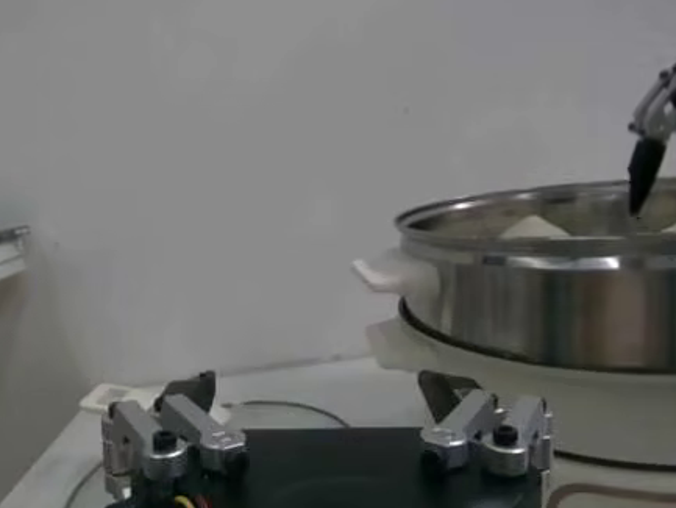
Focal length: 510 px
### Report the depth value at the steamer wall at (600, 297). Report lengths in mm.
About 274 millimeters.

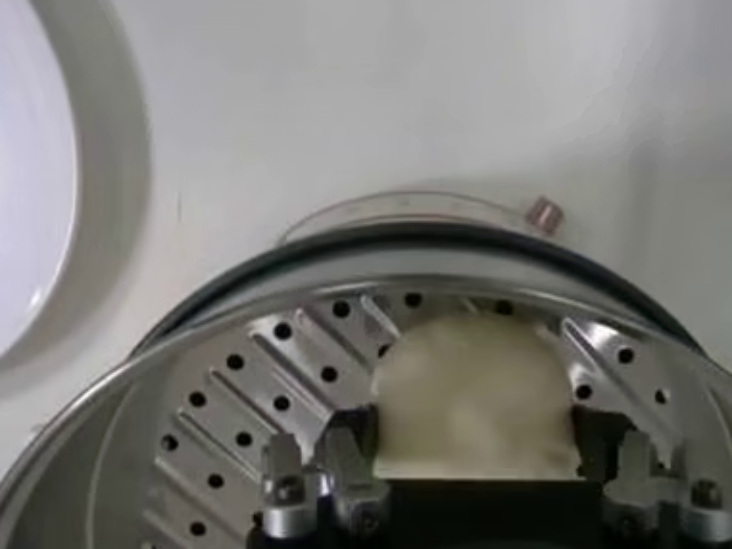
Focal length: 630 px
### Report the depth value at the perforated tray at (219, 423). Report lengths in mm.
About 267 millimeters.

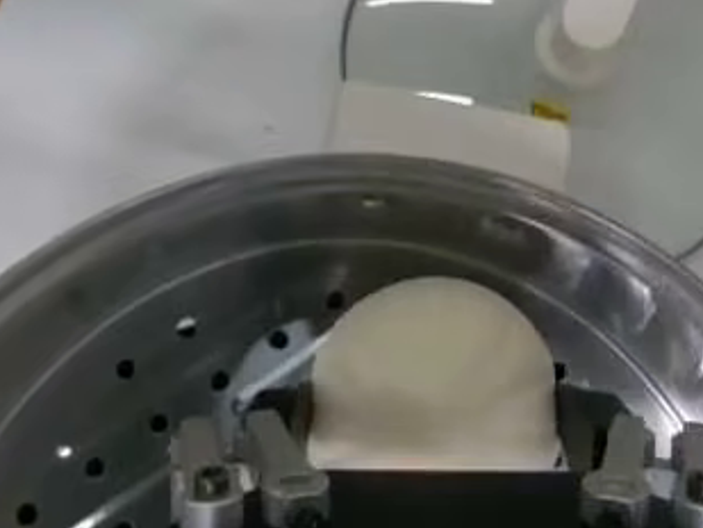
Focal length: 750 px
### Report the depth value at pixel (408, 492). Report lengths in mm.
About 157 millimeters.

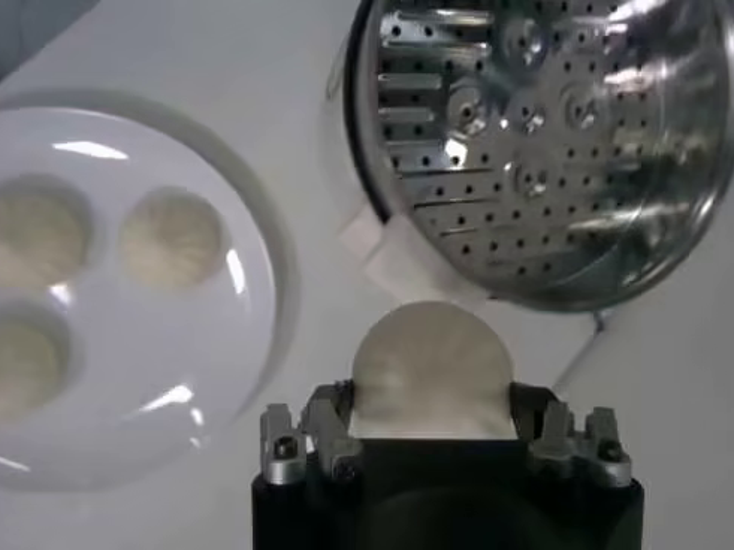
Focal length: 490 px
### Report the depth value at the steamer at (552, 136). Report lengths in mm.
About 394 millimeters.

